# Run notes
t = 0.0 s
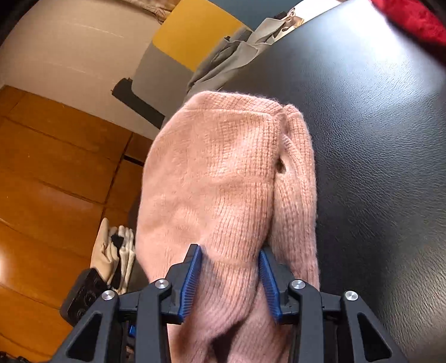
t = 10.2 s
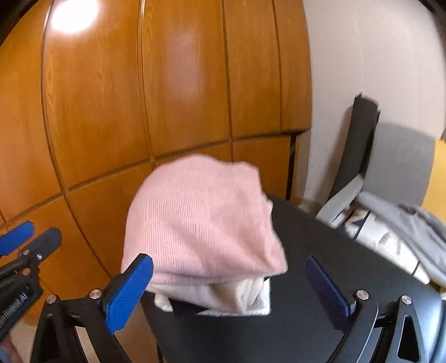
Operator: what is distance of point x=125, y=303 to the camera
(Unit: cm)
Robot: approximately 6.1cm
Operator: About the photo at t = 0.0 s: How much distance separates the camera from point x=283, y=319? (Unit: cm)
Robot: approximately 5.8cm
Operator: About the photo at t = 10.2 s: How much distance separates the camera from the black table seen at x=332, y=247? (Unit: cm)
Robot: approximately 35.8cm
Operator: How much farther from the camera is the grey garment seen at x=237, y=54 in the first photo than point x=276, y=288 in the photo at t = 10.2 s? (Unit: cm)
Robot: 36.8cm
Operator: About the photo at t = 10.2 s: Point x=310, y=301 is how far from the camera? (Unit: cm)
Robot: approximately 24.8cm
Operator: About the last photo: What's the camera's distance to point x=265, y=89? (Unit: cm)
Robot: approximately 75.1cm
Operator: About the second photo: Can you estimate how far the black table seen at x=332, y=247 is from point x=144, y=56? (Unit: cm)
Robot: approximately 77.1cm
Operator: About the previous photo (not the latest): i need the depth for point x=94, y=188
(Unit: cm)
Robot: approximately 108.8cm
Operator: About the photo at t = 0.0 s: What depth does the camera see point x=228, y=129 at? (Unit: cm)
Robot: approximately 14.5cm
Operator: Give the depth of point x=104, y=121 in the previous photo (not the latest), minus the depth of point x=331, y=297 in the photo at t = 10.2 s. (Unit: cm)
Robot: 128.4cm
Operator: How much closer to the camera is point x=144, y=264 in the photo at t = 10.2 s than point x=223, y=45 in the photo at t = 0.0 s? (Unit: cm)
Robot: 55.1cm
